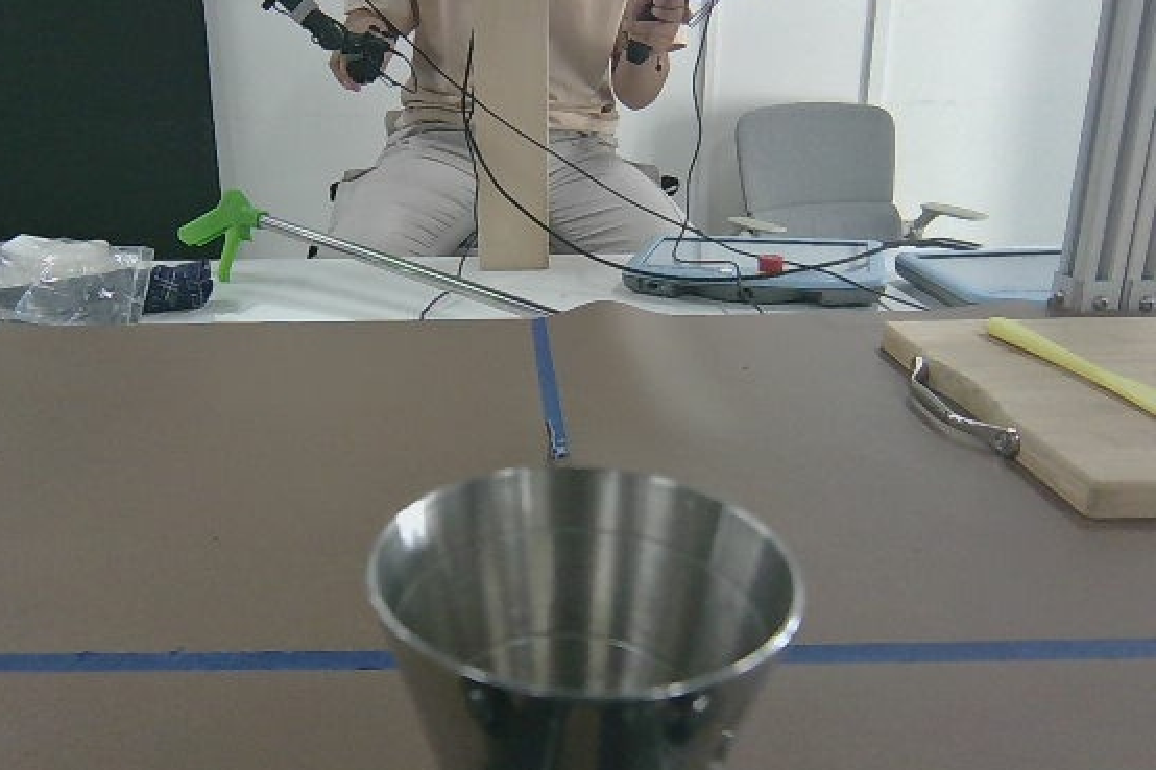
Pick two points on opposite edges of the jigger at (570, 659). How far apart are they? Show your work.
Physical size ≈ 7.2 cm
Edge pixels: (397, 659), (771, 659)
Size in the image = 771 - 397 = 374 px
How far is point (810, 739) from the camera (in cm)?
27.6
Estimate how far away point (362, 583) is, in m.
0.362
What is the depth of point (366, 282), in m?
1.235
